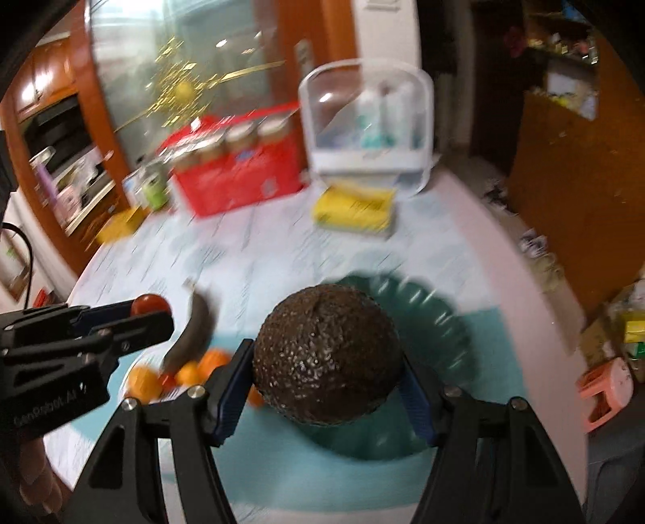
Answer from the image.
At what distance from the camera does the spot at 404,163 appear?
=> Close to 43.2 cm.
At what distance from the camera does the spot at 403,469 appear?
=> Close to 18.7 cm.
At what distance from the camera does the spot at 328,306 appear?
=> Close to 9.0 cm.
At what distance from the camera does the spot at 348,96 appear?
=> Close to 43.3 cm.
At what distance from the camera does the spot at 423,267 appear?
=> Close to 36.5 cm.
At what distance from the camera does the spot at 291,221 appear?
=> Close to 48.5 cm.
